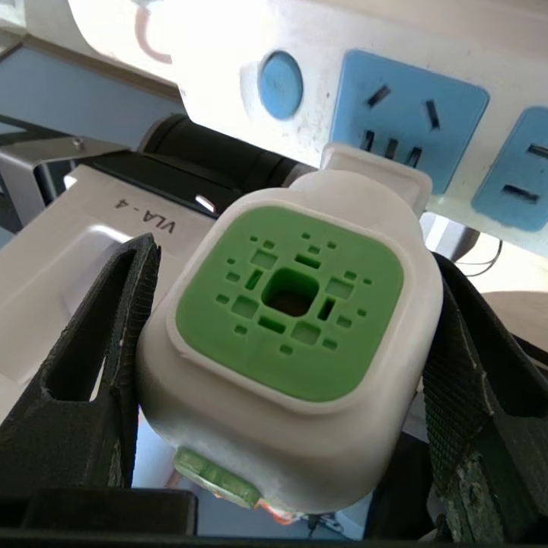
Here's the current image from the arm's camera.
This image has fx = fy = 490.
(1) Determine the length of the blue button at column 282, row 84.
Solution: 2.0 cm
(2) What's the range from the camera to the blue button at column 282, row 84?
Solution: 14.4 cm
